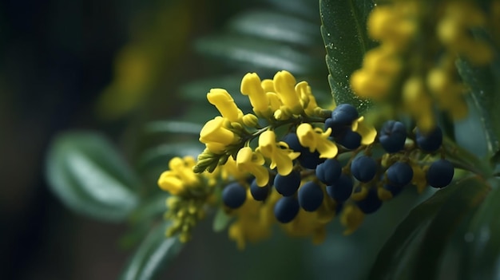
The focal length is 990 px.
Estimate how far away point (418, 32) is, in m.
0.231
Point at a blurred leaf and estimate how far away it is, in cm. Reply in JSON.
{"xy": [256, 54], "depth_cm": 43.8}
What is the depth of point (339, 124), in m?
0.277
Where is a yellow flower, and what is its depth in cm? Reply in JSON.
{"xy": [287, 92], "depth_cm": 28.0}
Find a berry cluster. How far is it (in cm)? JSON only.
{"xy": [350, 170], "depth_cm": 29.5}
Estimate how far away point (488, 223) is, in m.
0.311
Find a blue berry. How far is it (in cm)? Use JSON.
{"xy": [341, 119], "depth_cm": 27.7}
